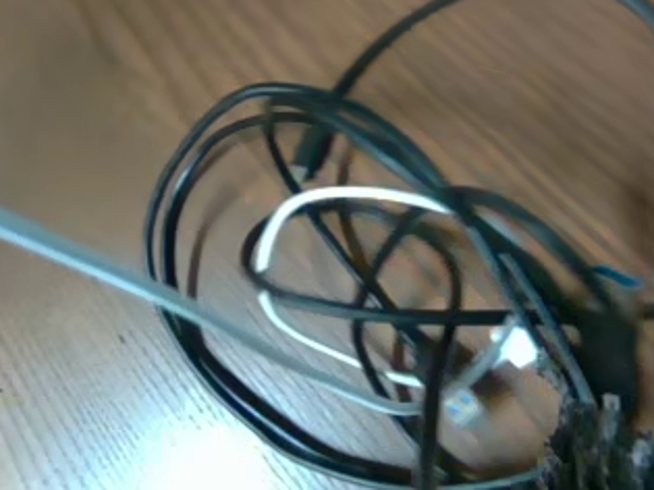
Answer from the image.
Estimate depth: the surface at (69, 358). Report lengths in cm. 31.8 cm
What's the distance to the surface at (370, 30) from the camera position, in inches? 11.9 in
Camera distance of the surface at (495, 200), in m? 0.273 m
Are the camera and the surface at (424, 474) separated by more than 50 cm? No
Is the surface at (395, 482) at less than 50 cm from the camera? Yes
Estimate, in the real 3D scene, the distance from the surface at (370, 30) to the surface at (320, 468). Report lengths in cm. 18.8 cm
